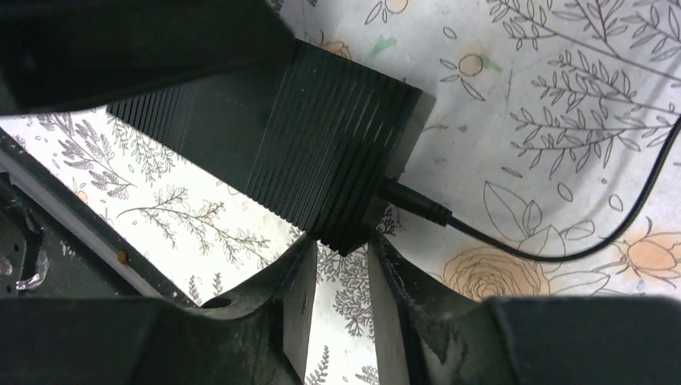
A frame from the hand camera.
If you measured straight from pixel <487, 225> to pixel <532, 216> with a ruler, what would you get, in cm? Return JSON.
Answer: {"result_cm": 1.6}
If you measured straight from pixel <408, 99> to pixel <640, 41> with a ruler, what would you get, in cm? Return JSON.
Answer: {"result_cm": 7.5}
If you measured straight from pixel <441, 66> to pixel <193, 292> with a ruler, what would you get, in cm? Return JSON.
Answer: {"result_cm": 17.7}
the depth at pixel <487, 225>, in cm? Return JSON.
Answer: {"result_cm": 13.4}
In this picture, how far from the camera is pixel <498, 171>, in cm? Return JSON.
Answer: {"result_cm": 13.0}
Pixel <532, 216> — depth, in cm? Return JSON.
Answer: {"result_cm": 12.8}
